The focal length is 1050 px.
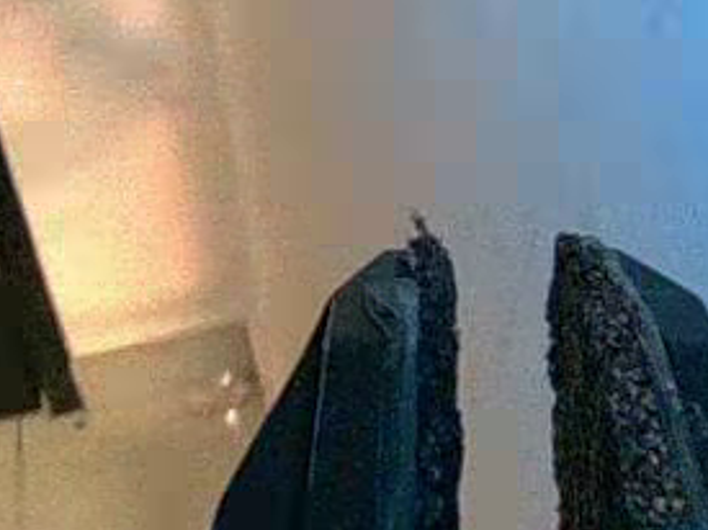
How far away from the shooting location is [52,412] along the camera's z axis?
102.2 cm

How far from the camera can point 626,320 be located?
9.0cm

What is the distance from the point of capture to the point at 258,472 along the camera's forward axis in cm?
8.2

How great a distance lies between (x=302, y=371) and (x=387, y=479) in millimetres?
15

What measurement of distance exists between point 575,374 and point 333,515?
0.028m

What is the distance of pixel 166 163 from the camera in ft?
2.868

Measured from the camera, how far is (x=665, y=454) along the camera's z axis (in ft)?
0.257

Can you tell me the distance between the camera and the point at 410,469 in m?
0.080

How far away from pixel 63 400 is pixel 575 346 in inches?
38.28

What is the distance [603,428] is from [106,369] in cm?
95.1

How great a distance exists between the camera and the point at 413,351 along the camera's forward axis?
0.090 m

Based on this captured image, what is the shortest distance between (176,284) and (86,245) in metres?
0.090

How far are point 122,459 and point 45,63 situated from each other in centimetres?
39.7

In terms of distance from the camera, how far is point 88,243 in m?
0.910

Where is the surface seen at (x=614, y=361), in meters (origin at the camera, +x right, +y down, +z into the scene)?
(0.022, 0.008, 0.087)

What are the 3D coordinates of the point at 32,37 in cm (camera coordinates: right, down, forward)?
(-24.8, -17.7, 79.2)

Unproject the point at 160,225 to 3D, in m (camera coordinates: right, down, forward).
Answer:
(-0.168, -0.037, 0.910)

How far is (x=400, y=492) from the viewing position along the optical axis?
7.8 cm
